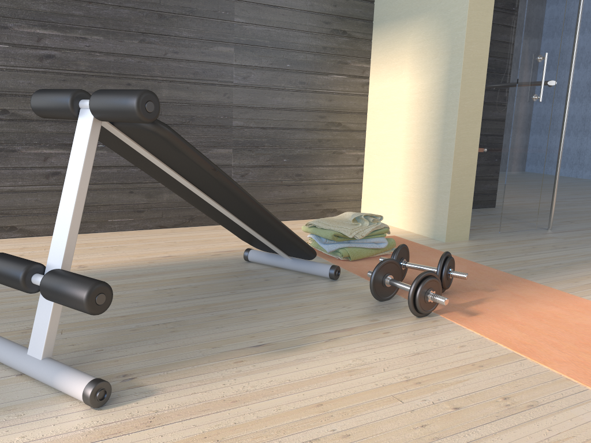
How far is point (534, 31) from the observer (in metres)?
3.16

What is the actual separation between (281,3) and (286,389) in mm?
2642

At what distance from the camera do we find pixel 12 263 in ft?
4.39

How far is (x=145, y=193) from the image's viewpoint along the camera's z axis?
10.1 ft

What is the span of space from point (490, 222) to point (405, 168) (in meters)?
0.93

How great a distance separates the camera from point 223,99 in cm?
319

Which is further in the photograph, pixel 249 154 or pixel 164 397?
pixel 249 154

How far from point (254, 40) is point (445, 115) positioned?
126 cm

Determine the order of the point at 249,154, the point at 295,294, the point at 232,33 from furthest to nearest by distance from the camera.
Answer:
the point at 249,154, the point at 232,33, the point at 295,294

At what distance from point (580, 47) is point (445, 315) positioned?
7.48 m

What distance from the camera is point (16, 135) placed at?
2.70 metres

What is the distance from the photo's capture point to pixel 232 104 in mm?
3219

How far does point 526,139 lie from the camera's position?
10.9ft

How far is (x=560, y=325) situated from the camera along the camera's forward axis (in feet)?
6.06

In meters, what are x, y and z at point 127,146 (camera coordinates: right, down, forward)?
(-0.51, -0.23, 1.55)

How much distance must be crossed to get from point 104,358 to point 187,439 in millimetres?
475

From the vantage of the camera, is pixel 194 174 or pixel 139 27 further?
pixel 139 27

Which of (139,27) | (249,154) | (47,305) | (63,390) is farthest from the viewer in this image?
(249,154)

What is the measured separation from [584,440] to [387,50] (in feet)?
9.33

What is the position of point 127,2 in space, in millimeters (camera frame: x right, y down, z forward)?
(-929, -1209, 2826)

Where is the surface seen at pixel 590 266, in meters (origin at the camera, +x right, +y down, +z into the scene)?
(1.54, 0.24, 2.68)

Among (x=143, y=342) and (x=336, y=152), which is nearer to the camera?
(x=143, y=342)

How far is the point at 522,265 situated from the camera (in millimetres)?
2643
